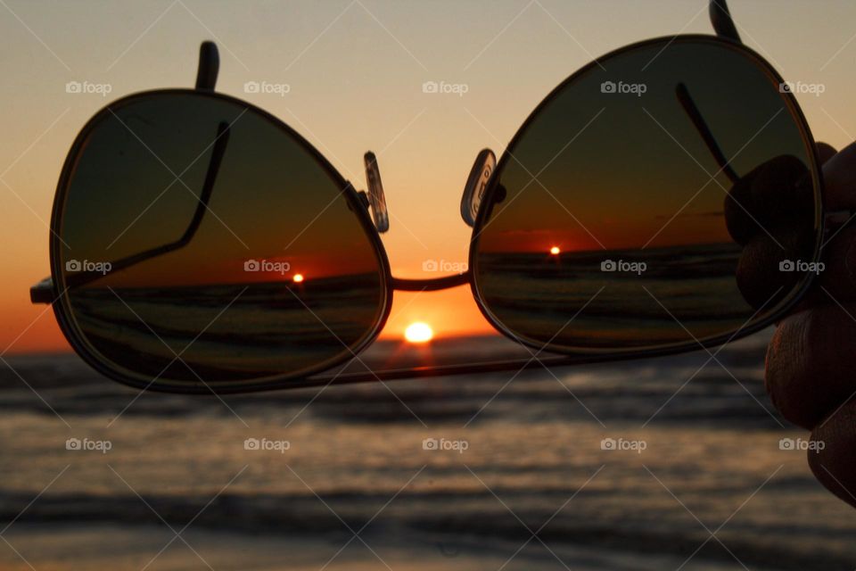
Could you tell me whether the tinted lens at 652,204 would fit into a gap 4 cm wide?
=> No.
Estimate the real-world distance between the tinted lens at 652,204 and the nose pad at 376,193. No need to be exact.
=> 5 cm.
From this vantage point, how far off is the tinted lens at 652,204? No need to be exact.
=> 23 cm.
